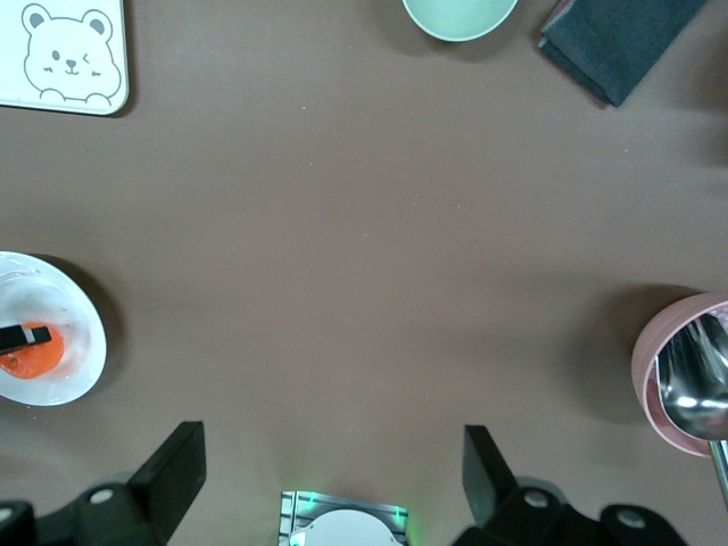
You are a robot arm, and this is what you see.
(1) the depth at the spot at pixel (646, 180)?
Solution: 499 millimetres
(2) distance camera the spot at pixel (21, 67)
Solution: 516 millimetres
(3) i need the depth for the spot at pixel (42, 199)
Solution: 560 millimetres
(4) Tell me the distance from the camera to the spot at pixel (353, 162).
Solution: 517 millimetres
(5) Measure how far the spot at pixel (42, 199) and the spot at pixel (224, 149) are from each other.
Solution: 255 millimetres
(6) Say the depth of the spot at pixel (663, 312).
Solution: 508 millimetres
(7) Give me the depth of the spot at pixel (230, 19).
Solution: 483 millimetres
